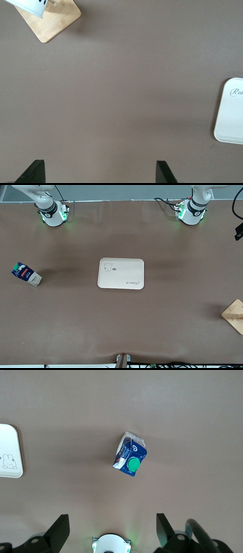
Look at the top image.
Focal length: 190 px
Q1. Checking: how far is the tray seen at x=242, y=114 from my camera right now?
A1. 64.7 centimetres

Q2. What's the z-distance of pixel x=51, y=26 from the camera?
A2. 59.9 centimetres

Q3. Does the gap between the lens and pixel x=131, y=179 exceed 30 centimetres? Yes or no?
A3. yes

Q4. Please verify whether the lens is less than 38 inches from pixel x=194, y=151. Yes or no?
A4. yes

